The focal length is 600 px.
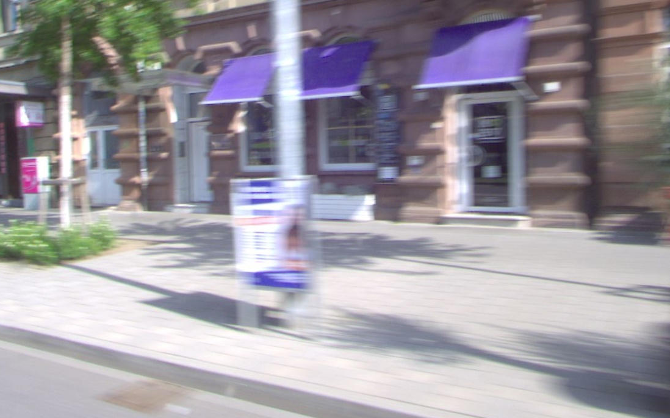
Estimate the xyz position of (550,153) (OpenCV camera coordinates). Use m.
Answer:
(3.65, -0.92, 10.25)

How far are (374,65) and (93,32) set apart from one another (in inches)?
212

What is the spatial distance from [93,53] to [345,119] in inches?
241

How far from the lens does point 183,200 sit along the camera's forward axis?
15.7 meters

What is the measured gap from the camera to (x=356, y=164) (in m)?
14.7

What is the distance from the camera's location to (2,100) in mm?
17435

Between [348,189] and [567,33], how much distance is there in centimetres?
495

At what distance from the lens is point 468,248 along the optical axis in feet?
28.7

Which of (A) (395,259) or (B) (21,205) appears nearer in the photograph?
(A) (395,259)

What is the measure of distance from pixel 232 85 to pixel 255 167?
1969mm

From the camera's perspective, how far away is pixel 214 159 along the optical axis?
14.2m

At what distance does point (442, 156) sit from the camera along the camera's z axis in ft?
36.9

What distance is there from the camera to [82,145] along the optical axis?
16502 mm

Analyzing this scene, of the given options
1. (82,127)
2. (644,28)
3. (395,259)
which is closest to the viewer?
(395,259)

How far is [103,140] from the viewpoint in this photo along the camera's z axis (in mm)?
16255

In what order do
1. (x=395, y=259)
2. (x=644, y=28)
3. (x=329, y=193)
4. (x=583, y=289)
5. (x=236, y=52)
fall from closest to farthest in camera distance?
1. (x=583, y=289)
2. (x=395, y=259)
3. (x=644, y=28)
4. (x=329, y=193)
5. (x=236, y=52)

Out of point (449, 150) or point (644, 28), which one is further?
point (449, 150)

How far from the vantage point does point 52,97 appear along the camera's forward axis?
16732 mm

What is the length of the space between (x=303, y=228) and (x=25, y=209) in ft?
47.2

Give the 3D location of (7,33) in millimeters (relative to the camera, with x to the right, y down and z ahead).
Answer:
(-10112, -5193, 17947)

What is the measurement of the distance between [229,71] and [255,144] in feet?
5.65

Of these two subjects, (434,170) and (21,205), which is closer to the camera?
(434,170)

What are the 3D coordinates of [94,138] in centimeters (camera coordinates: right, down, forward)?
(-678, -193, 1666)
